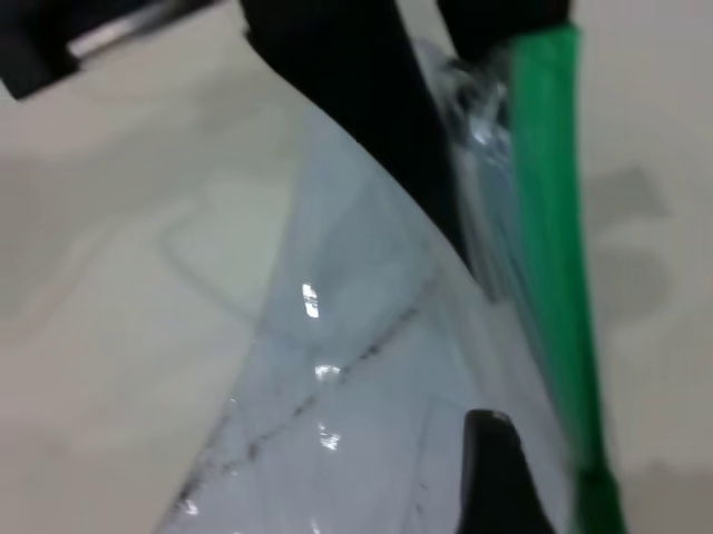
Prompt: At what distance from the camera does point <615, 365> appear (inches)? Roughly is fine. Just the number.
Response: 11

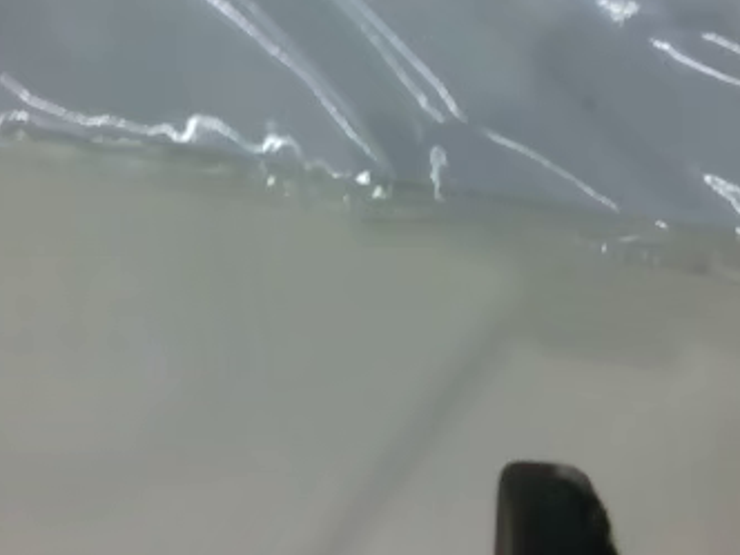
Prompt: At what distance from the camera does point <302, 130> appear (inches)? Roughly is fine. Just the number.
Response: 8

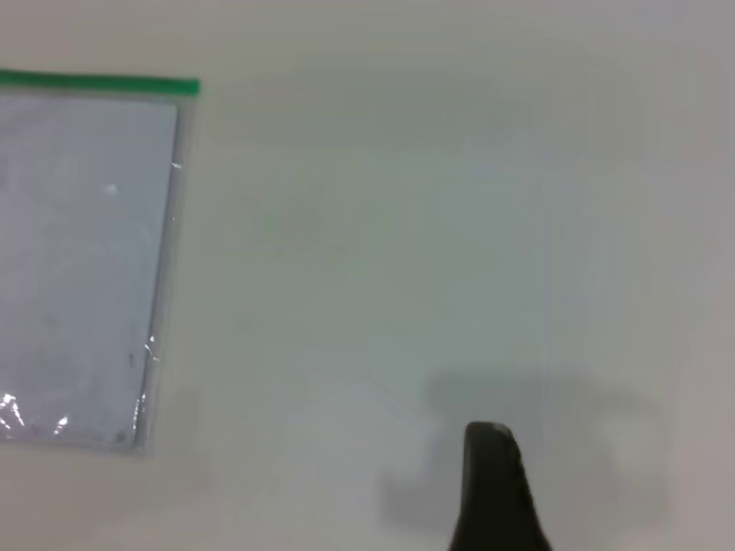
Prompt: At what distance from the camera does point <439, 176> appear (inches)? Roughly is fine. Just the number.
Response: 18

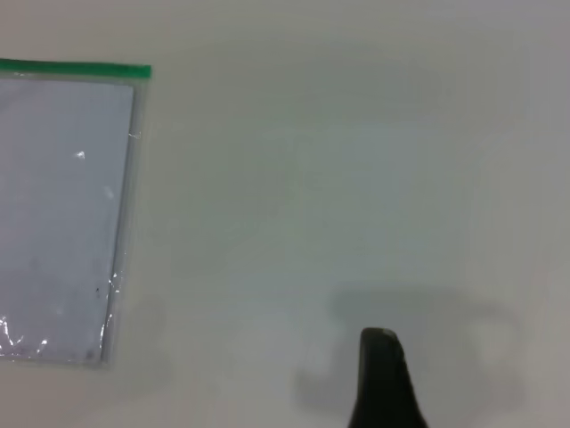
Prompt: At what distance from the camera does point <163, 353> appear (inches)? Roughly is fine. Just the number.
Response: 16

